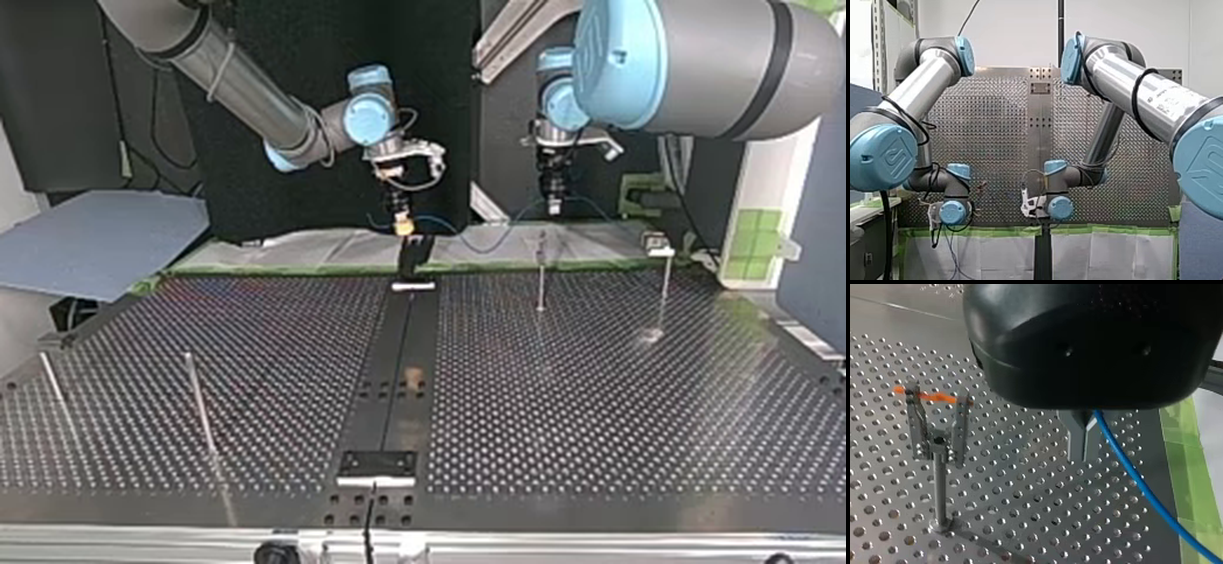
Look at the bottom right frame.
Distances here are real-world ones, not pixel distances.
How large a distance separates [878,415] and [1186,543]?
0.33 metres

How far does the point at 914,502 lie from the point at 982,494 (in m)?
0.06

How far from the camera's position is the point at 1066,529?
32.5 cm

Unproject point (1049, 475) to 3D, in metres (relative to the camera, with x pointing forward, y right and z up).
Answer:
(0.363, 0.014, -0.053)

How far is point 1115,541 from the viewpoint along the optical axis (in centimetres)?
32.7

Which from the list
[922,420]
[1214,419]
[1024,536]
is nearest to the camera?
[922,420]

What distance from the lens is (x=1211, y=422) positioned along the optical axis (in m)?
0.45

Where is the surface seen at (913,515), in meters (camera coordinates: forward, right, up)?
(0.309, -0.105, -0.079)

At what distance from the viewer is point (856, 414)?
364 mm

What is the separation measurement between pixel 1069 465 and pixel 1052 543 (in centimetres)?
8.7

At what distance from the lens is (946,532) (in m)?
0.30

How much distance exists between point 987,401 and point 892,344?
0.14 metres

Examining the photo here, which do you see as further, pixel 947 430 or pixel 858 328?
pixel 858 328

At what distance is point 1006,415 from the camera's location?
39.9cm

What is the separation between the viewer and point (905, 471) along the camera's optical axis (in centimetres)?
33.4

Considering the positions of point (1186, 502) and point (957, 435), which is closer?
point (957, 435)

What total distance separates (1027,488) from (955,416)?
6.78 inches

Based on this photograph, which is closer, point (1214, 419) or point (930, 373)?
point (930, 373)

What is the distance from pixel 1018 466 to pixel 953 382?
0.431 feet

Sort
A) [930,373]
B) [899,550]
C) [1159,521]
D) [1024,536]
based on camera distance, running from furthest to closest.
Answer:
[930,373], [1159,521], [1024,536], [899,550]

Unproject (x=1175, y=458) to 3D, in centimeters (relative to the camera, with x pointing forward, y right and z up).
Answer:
(40.5, 16.3, -4.0)

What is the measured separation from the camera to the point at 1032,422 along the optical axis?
0.40 m

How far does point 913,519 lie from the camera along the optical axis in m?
0.31
